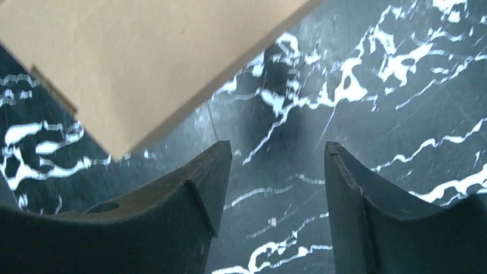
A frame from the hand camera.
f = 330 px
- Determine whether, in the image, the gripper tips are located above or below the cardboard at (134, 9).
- below
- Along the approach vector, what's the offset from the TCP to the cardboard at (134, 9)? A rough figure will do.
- 2 inches
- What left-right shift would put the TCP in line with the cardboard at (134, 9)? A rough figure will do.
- left: 3 inches
